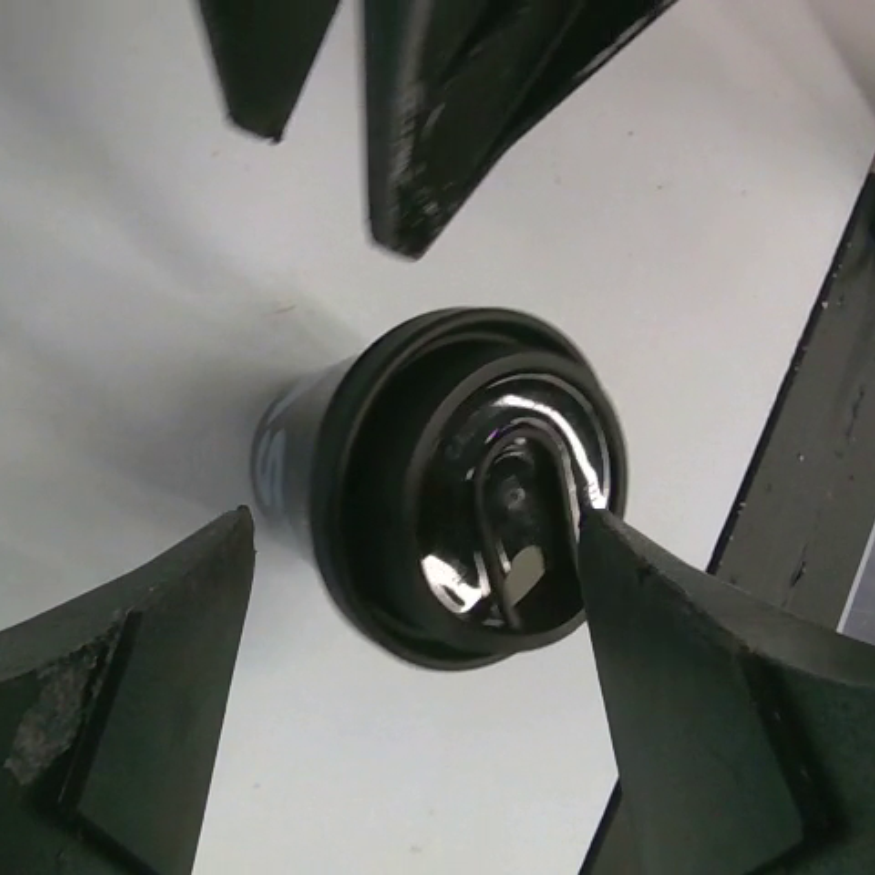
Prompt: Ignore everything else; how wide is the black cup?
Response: 0.083m

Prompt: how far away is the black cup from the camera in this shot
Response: 0.156m

